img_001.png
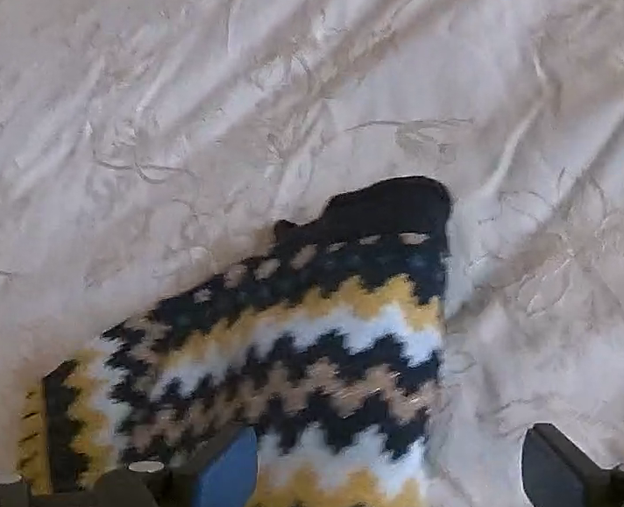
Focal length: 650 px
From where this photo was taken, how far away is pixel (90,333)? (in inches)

14.3

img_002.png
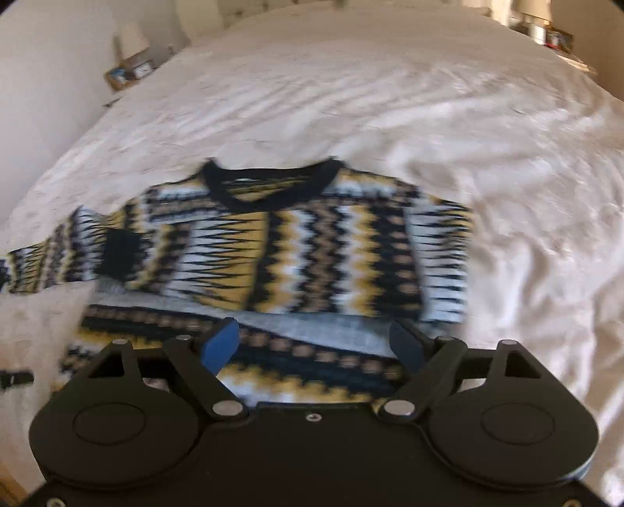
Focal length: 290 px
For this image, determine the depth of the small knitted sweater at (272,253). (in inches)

10.5

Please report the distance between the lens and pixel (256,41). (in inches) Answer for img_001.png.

17.2

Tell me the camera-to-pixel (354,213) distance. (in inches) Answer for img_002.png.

11.0

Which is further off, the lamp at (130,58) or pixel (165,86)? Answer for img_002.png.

lamp at (130,58)

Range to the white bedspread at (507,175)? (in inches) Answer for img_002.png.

11.1

